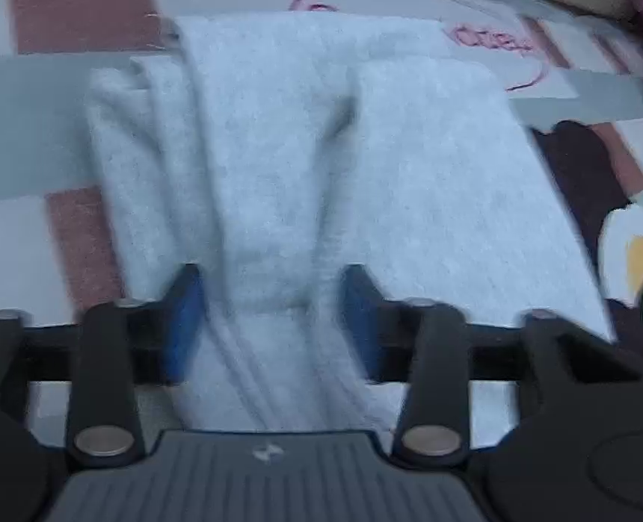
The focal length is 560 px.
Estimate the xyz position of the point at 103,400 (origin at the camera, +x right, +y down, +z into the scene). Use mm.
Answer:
(-30, 21, 73)

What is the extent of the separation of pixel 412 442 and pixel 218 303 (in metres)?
0.10

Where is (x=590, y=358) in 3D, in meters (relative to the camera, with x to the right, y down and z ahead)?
(0.046, 0.018, 0.086)

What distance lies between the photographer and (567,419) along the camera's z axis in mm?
69

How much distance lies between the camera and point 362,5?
0.33 meters

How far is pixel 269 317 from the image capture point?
16.3 cm

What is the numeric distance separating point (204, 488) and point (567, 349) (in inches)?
2.53

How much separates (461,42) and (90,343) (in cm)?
35.6

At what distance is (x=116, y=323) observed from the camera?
9.5cm

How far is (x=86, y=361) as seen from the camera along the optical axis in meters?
0.08

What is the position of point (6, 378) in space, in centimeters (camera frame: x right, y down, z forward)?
(-4.7, 1.9, 7.4)

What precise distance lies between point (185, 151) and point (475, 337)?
112 mm

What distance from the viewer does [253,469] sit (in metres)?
0.06

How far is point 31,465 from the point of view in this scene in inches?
2.23

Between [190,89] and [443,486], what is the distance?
155mm

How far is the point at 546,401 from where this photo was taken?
2.89 inches

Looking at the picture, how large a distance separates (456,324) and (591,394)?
0.105ft

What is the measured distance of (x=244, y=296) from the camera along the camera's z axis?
0.16 m
